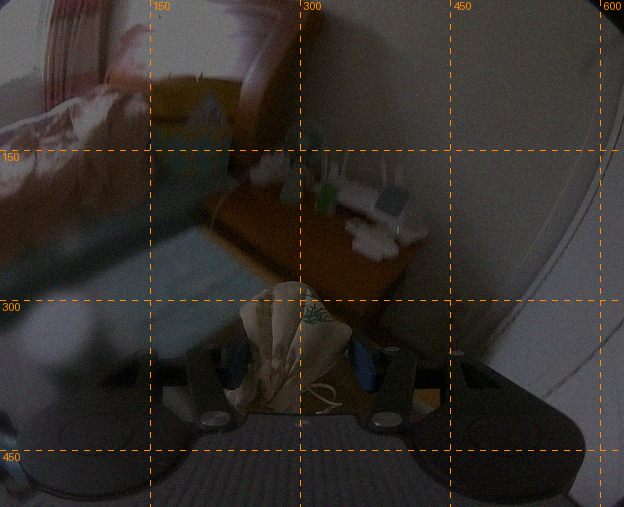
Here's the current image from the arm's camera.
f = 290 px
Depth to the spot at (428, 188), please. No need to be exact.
72 centimeters.

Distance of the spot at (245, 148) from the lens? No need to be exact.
Approximately 78 centimeters.

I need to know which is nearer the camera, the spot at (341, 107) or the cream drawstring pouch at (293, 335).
Should be the cream drawstring pouch at (293, 335).

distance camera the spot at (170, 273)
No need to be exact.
40 centimeters from the camera.

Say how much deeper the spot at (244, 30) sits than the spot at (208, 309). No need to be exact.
Looks like 34 centimeters.

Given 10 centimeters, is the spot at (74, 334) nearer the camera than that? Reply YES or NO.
NO.

